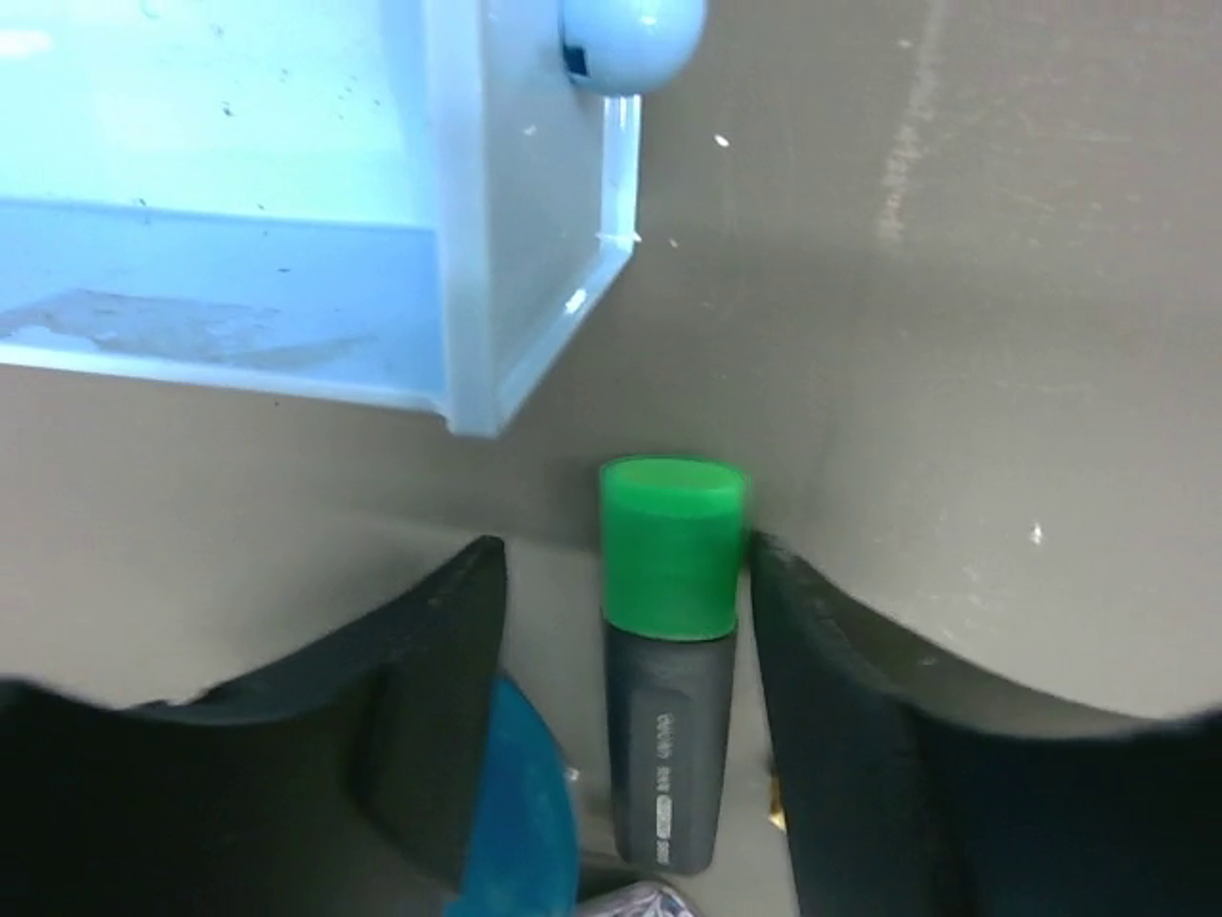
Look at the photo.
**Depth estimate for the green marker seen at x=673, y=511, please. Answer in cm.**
13.3 cm.

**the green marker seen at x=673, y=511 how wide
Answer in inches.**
1.0 in.

